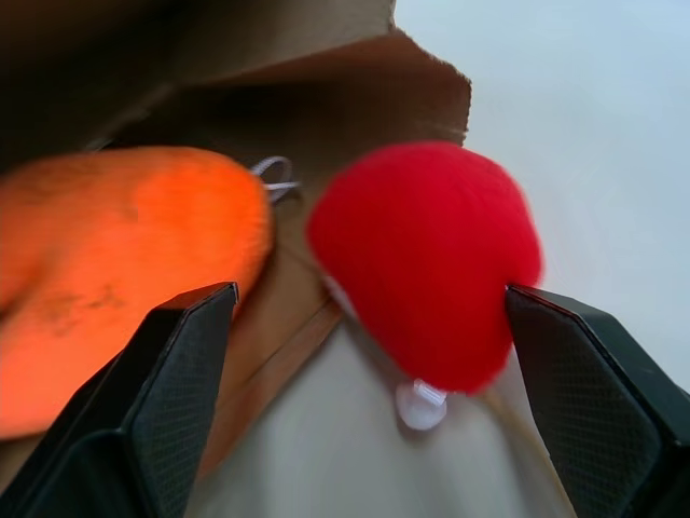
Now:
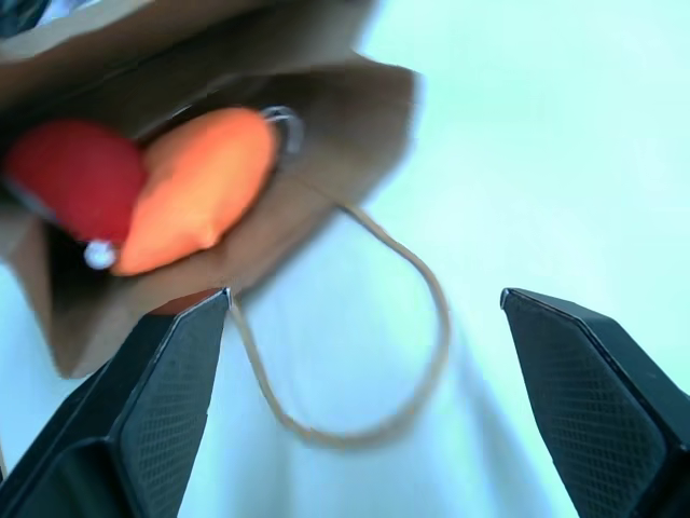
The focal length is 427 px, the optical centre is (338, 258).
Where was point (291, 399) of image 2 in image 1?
out of view
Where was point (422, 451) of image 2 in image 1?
out of view
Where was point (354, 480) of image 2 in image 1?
out of view
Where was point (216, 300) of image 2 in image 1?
on the gripper
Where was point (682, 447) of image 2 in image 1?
on the gripper
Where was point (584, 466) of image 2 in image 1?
on the gripper
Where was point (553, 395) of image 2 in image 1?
on the gripper
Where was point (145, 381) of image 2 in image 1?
on the gripper
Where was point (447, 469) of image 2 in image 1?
out of view
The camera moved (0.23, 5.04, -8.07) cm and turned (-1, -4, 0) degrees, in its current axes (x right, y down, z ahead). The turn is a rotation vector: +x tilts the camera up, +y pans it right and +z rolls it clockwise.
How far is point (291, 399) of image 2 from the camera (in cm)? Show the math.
Match in image 1: out of view, so can't triangulate
Estimated depth ≈ 15.8 cm
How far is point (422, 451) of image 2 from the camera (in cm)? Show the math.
Match in image 1: out of view, so can't triangulate
Estimated depth ≈ 13.1 cm
